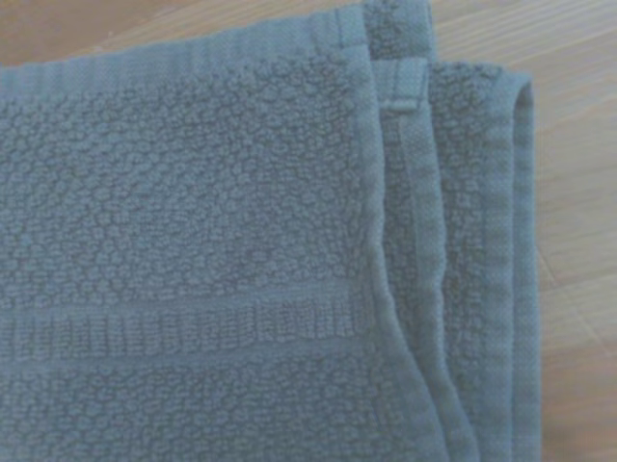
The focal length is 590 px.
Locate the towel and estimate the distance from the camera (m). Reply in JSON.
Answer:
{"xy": [223, 249], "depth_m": 0.169}

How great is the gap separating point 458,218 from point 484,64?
0.04 meters

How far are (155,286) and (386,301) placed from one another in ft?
0.22

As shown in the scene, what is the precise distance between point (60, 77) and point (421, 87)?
0.11 m

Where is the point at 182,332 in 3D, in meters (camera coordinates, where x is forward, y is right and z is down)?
(0.168, -0.035, 0.028)

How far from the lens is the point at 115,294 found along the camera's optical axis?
17.3cm

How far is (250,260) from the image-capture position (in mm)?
167

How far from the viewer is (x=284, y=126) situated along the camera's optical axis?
0.557 ft

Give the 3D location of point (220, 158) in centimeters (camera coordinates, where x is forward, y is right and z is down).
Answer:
(17.5, -2.5, -2.2)

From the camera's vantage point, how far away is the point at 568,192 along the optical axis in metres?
0.16

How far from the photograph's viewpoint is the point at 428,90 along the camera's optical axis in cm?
16.3

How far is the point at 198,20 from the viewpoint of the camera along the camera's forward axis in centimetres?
20.0

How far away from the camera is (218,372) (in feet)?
0.54

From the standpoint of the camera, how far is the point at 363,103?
16.3 cm

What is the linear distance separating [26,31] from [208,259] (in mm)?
122
